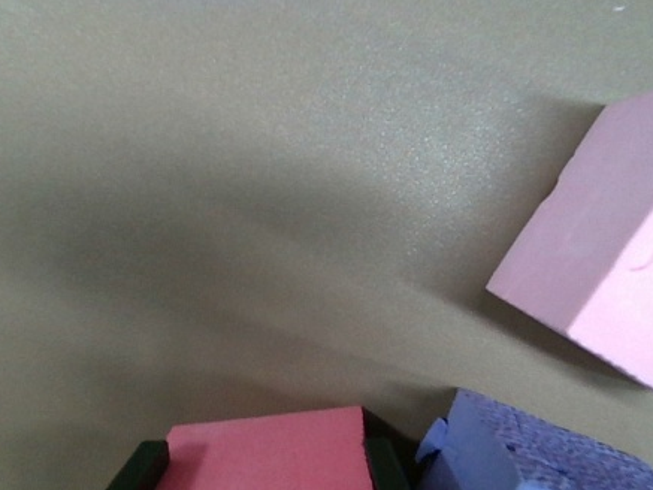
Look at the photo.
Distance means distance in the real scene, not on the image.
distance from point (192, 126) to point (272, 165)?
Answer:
2.6 cm
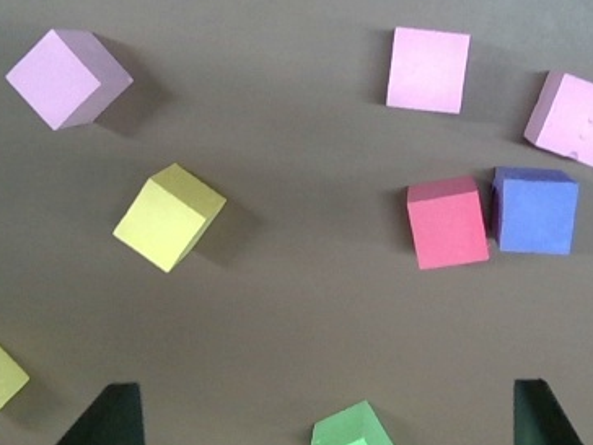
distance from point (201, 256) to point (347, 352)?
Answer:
17.0 cm
